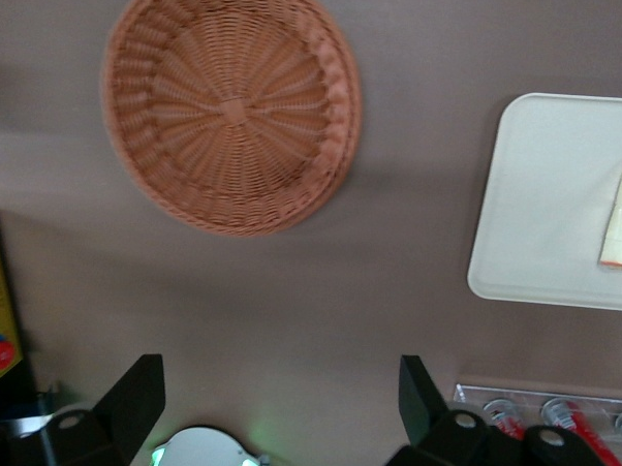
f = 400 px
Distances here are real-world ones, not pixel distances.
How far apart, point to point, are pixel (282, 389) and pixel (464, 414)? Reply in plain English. Estimated: 0.580 metres.
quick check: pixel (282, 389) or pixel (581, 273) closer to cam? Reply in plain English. It looks like pixel (581, 273) is nearer.
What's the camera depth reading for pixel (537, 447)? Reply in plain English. Approximately 0.092 metres.
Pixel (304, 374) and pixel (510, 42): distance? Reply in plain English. Just about 0.527 metres.
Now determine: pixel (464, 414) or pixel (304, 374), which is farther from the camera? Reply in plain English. Pixel (304, 374), it's more distant.
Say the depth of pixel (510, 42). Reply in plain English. Somewhere near 0.442 metres.
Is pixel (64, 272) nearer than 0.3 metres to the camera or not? Nope
